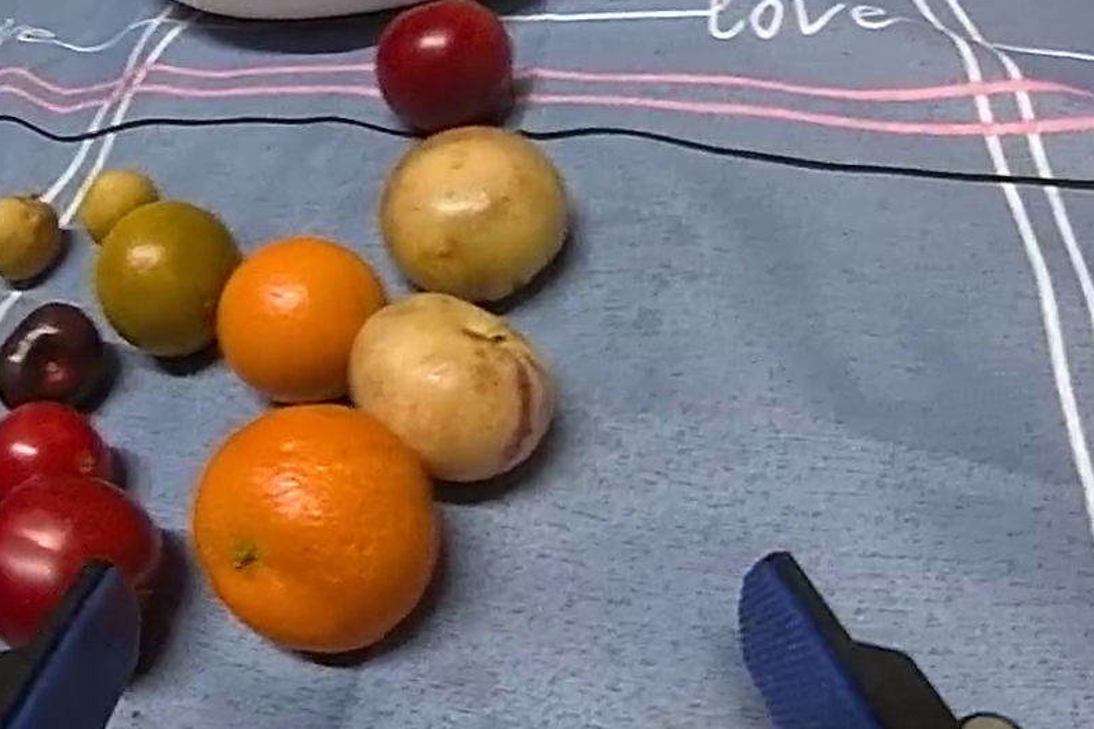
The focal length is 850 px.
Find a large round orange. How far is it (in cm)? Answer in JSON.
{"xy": [314, 524], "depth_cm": 13.1}
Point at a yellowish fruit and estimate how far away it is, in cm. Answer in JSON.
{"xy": [15, 240], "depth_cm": 23.6}
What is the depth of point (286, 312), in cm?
17.5
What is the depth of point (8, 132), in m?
0.306
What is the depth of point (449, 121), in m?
0.243
